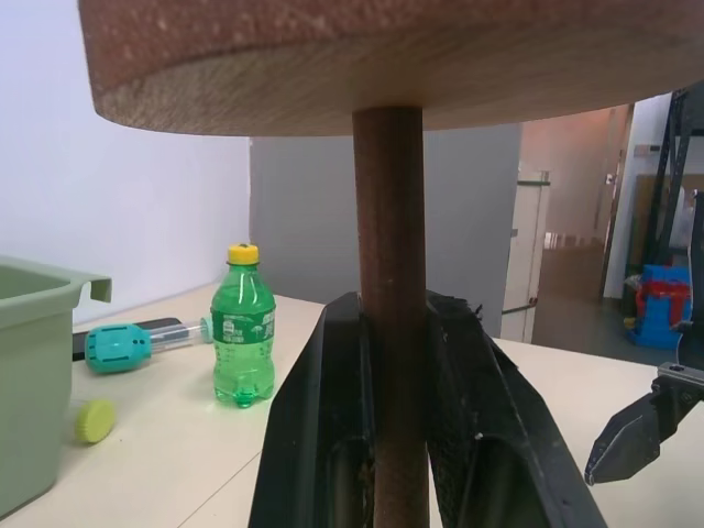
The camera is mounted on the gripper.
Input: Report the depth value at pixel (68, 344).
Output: About 29.7 cm
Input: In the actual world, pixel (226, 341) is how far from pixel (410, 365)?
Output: About 37.4 cm
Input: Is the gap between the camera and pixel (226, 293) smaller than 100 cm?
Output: Yes
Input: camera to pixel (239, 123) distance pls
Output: About 8.6 cm
